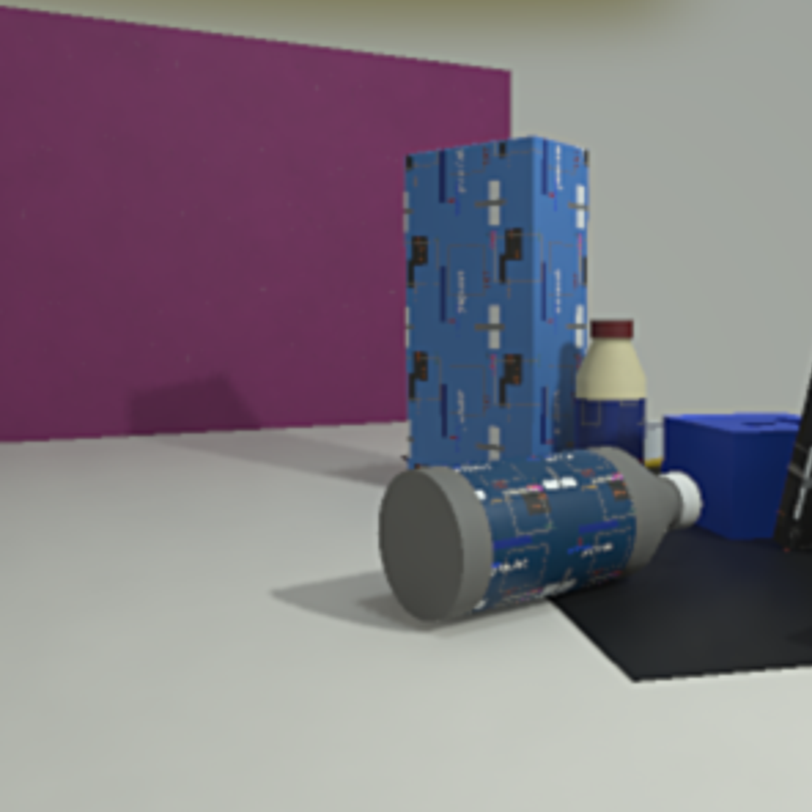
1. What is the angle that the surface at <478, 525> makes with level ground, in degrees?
67 deg
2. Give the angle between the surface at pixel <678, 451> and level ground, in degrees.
90 deg
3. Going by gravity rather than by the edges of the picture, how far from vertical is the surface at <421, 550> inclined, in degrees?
0 deg
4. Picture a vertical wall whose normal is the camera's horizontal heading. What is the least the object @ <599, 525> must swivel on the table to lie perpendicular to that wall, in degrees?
57 deg
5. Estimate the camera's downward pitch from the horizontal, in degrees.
5 deg
